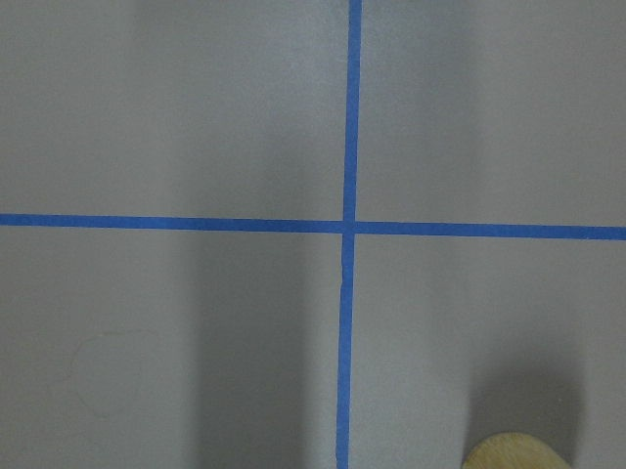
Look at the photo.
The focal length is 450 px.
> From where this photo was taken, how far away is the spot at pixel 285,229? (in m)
0.363 metres
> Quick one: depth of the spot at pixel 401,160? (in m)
0.356 metres
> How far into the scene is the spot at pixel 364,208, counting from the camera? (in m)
0.358 metres
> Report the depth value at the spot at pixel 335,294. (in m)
0.358 metres
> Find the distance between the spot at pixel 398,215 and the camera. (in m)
0.355 metres
